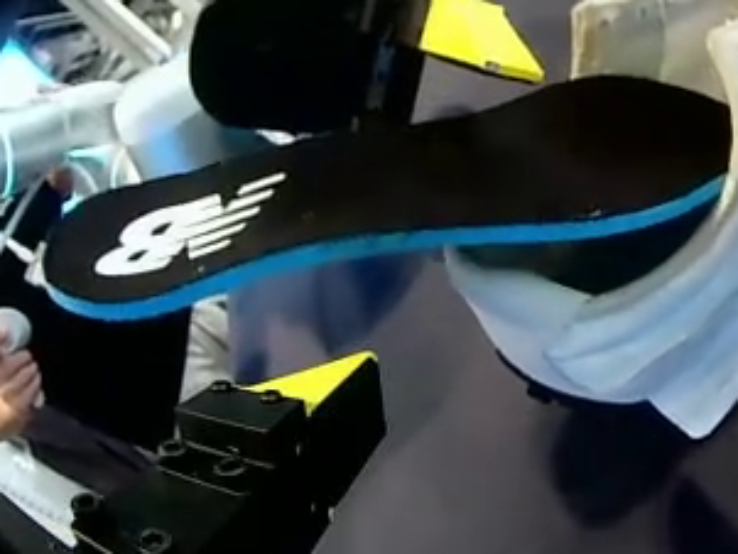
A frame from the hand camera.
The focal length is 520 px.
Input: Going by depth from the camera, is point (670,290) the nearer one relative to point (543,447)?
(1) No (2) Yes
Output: 2
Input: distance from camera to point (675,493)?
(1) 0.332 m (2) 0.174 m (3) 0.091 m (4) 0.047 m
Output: 2
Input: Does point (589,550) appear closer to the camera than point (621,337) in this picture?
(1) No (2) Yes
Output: 1
